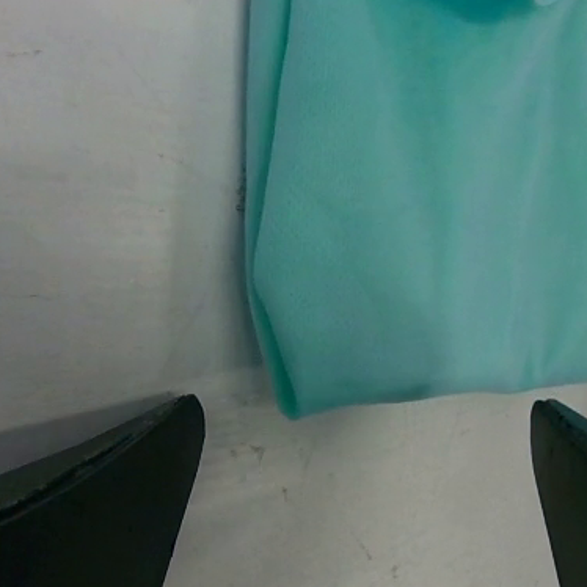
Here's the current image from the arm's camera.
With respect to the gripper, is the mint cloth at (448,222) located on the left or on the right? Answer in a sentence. Relative to my fingers, the mint cloth at (448,222) is on my right.
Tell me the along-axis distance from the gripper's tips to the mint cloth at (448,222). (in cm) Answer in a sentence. The forward distance from the fingertips along the tool axis to the mint cloth at (448,222) is 7.1cm.
